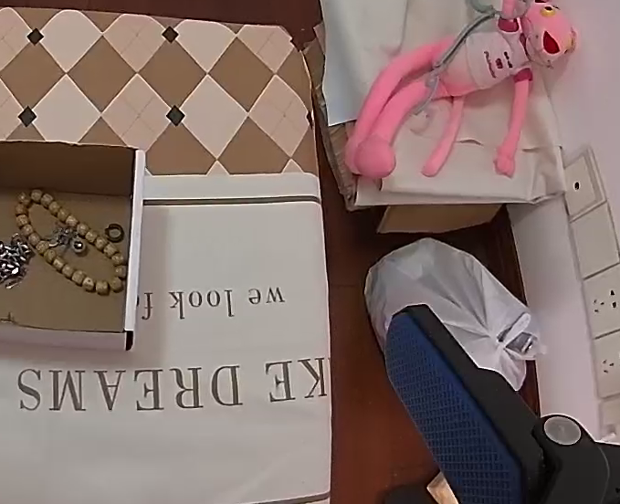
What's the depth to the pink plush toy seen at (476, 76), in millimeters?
It's roughly 823 mm from the lens.
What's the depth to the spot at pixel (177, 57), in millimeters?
It's roughly 456 mm from the lens.
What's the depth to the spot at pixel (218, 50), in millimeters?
It's roughly 471 mm from the lens.
